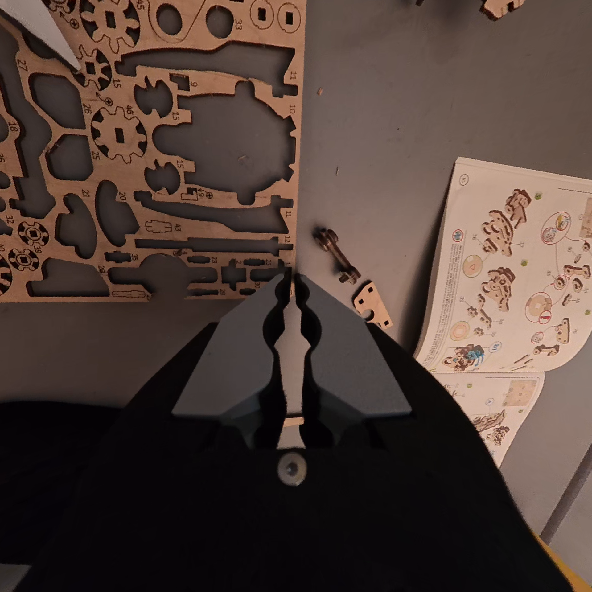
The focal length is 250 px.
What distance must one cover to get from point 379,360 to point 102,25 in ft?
0.569

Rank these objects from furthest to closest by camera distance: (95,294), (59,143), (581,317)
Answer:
(581,317)
(95,294)
(59,143)

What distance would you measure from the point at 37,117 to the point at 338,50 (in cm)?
14.4

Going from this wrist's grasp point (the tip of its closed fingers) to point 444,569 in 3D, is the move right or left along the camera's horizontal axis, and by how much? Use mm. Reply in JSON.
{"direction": "right", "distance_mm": 25}

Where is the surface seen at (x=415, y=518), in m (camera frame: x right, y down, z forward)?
(0.021, 0.039, 0.044)

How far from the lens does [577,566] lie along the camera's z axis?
1.215ft

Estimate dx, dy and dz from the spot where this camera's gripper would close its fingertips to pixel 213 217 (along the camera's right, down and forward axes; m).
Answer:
(-0.044, -0.030, -0.016)

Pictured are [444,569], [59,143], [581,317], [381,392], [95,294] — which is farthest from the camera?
[581,317]

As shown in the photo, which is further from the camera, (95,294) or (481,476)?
(95,294)

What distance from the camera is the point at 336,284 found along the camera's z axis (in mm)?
163

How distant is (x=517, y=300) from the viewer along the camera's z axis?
6.85 inches

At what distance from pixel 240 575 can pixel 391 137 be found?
177 mm

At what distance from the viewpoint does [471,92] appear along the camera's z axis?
138 mm

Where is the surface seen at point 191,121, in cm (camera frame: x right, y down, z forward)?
(-5.1, -8.4, 12.0)

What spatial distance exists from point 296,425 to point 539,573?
0.556 ft

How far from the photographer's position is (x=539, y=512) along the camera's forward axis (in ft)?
0.984

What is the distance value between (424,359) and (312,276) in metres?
0.103

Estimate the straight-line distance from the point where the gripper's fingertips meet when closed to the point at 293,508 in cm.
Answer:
12.0

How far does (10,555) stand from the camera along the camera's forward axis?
165mm

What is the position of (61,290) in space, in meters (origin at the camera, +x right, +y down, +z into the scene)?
(-0.129, -0.003, 0.137)

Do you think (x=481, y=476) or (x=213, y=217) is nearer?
(x=481, y=476)

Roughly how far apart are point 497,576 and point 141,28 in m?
0.196

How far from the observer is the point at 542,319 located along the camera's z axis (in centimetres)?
18.1

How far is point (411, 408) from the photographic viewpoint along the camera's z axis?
6.5cm

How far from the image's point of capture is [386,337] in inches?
3.48

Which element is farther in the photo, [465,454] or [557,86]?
[557,86]

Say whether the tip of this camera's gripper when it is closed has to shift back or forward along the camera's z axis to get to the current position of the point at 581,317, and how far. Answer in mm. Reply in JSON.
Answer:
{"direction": "forward", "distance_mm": 33}
